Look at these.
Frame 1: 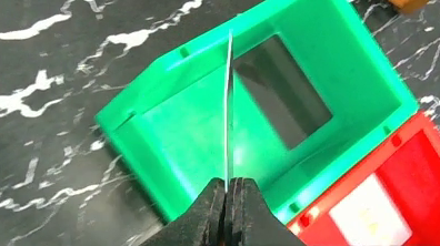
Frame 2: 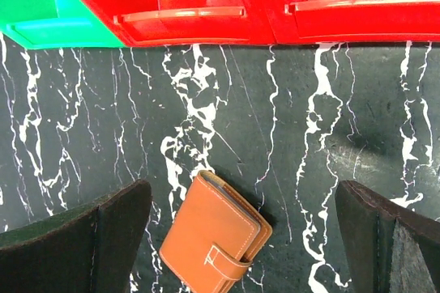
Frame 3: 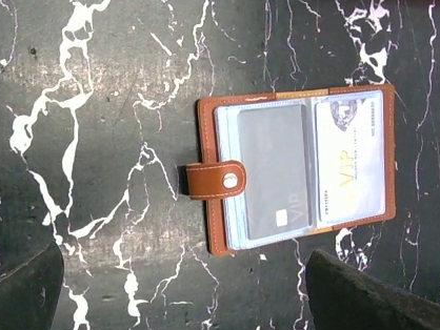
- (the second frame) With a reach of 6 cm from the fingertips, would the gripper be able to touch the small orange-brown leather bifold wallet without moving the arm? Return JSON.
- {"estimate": false}
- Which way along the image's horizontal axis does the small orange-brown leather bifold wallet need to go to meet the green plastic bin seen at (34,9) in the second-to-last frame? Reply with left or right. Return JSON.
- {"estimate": "left"}
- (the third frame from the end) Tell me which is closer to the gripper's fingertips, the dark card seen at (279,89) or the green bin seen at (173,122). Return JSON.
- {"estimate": "green bin"}
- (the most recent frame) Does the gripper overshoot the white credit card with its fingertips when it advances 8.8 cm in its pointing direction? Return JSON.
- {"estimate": false}
